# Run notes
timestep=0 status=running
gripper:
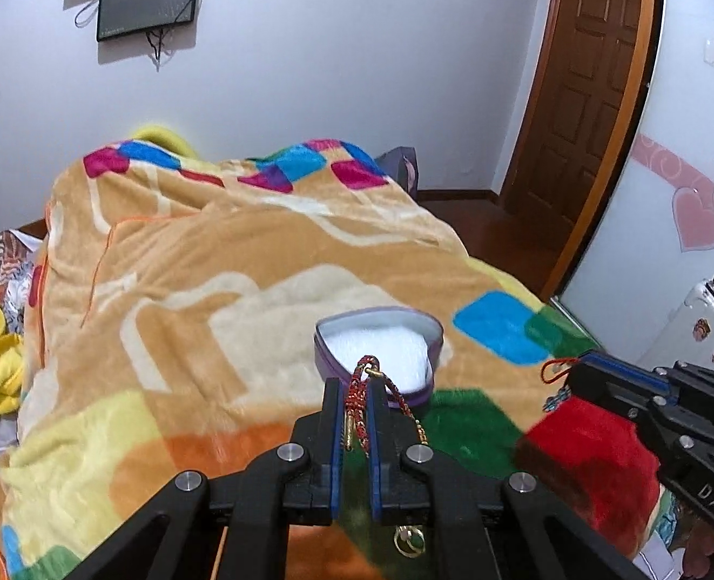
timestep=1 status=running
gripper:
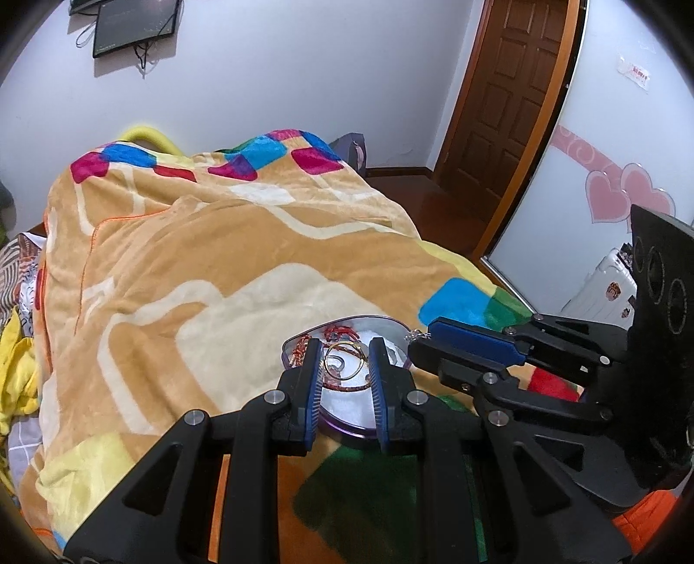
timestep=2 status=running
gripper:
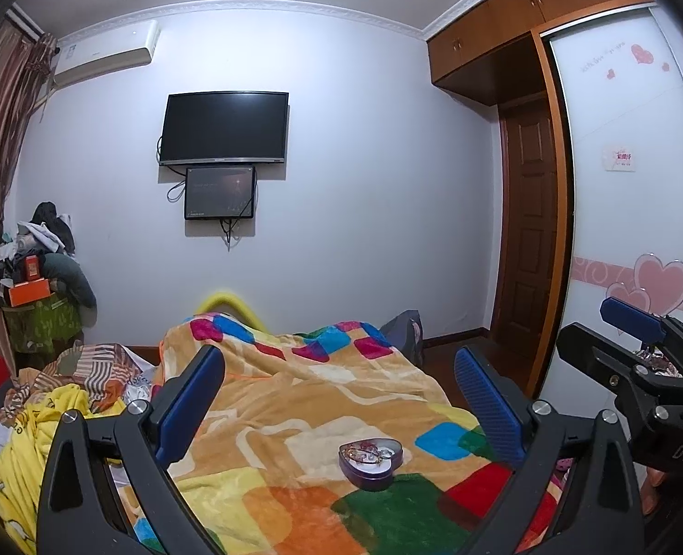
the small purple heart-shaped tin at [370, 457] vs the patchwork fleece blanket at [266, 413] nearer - the small purple heart-shaped tin
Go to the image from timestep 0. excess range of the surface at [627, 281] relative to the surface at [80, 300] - 54.3 centimeters
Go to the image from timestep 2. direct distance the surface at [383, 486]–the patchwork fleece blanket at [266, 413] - 27.2 centimeters
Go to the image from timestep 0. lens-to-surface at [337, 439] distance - 8.6 centimeters
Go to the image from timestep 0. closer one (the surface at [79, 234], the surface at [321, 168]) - the surface at [79, 234]
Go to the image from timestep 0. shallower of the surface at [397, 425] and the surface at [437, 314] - the surface at [397, 425]
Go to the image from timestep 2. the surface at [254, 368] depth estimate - 71.9 centimeters
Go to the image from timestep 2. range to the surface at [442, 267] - 200.9 centimeters
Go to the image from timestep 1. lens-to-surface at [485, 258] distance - 123.1 centimeters
